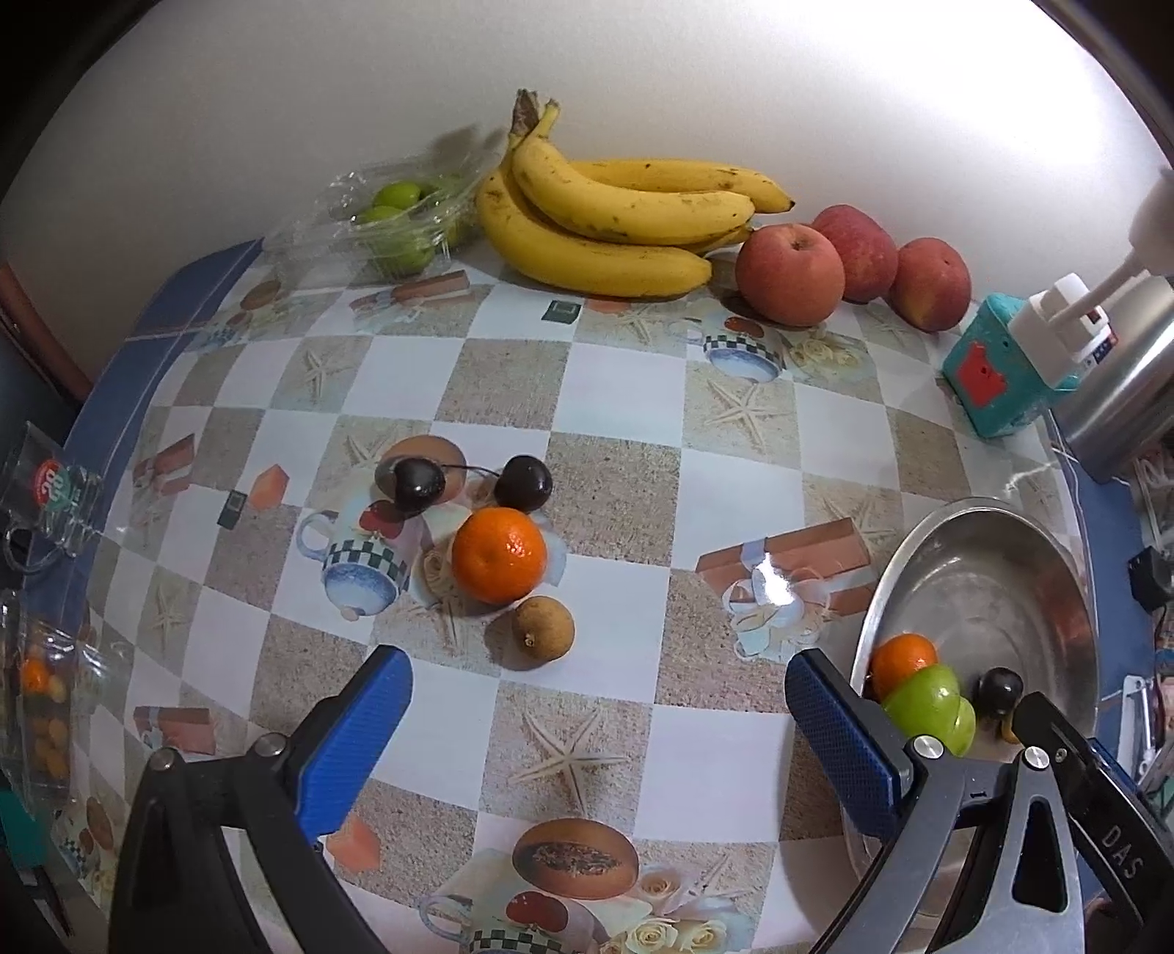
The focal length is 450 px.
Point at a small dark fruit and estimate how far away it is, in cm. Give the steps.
Position in the image: (523, 485)
Opposite edges: (500, 476), (551, 491)
Span in pixels = sqrt((551 - 500)^2 + (491 - 476)^2) = 53 px
True span ≈ 2.5 cm
Depth = focal length * true span / span in pixels = 450 * 2.5 / 53 = 21.2 cm
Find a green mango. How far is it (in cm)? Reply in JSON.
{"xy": [927, 704], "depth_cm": 12.4}
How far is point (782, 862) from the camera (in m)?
0.15
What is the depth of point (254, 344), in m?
0.26
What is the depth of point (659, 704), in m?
0.18
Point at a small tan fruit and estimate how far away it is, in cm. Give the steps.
Position in the image: (544, 627)
Opposite edges: (534, 597), (554, 659)
Span in pixels = sqrt((554 - 534)^2 + (659 - 597)^2) = 65 px
True span ≈ 2.6 cm
Depth = focal length * true span / span in pixels = 450 * 2.6 / 65 = 18.0 cm
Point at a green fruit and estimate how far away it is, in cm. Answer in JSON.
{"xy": [397, 194], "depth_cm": 29.3}
